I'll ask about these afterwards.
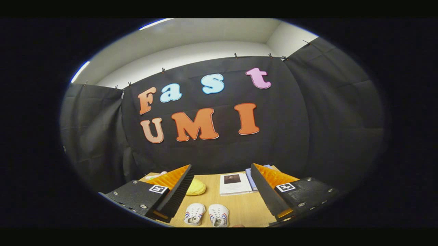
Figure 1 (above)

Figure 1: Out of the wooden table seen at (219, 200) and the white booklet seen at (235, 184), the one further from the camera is the white booklet.
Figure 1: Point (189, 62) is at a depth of 104.3 cm.
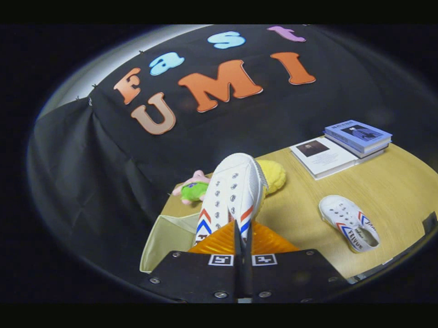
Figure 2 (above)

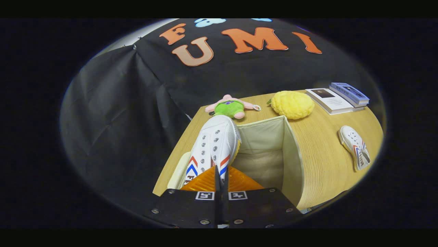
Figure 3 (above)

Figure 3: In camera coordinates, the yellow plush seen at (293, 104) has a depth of 31.7 cm.
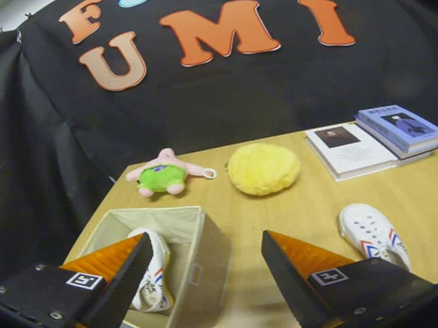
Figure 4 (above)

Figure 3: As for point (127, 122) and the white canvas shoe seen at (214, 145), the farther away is point (127, 122).
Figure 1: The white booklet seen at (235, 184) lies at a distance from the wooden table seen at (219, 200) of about 17.9 cm.
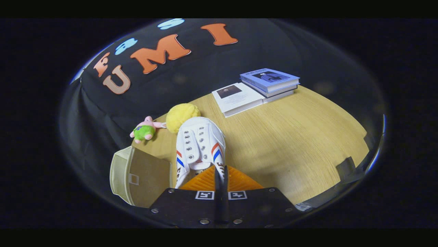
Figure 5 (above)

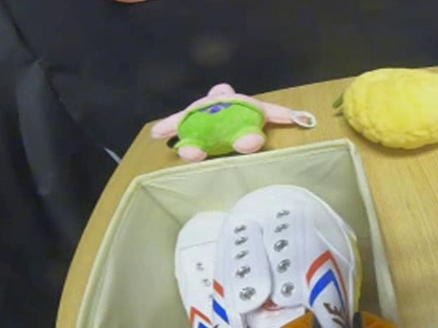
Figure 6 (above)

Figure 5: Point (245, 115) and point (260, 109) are 6.6 cm apart.
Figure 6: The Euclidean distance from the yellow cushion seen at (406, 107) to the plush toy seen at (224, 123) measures 24.8 cm.
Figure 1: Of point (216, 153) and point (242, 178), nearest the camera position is point (242, 178).
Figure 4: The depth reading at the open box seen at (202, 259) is 25.3 cm.
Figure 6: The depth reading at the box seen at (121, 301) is 24.7 cm.
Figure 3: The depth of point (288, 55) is 46.3 cm.
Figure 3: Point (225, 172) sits 12.1 cm from the camera.
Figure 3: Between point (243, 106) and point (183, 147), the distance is 33.1 cm.
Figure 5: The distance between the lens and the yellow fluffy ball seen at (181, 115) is 39.8 cm.
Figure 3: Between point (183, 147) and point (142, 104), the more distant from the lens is point (142, 104).
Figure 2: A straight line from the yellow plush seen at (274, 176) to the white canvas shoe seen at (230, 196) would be 29.9 cm long.
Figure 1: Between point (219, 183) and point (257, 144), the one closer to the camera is point (219, 183).
